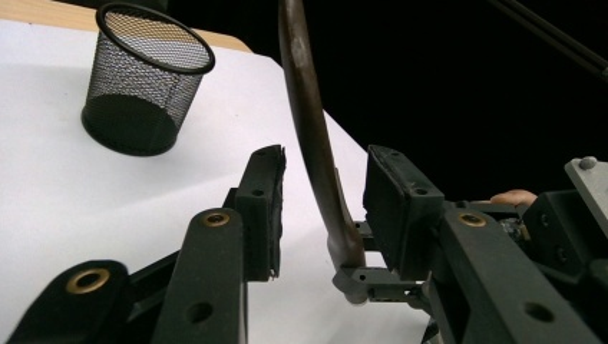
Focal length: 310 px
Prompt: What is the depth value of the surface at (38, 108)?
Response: 25.9 centimetres

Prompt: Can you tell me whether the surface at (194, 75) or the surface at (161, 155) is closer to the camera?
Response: The surface at (194, 75)

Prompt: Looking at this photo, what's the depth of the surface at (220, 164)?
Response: 33.5 centimetres

